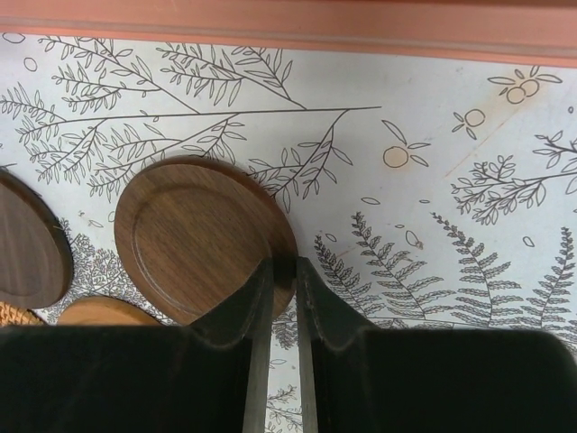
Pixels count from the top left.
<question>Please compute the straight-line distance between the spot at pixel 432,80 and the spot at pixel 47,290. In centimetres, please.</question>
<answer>Approx. 22.1 cm.</answer>
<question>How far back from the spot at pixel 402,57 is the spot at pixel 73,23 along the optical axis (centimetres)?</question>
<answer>Approx. 2.3 cm.</answer>
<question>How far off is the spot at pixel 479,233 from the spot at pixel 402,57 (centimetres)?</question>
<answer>Approx. 6.8 cm.</answer>
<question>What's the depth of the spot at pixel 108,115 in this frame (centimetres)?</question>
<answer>Approx. 15.0 cm.</answer>
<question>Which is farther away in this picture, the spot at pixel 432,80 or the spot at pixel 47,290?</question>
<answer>The spot at pixel 47,290.</answer>
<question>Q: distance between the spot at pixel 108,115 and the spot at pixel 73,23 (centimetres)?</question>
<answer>Approx. 3.5 cm.</answer>
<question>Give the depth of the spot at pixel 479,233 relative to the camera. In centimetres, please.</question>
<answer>Approx. 13.0 cm.</answer>
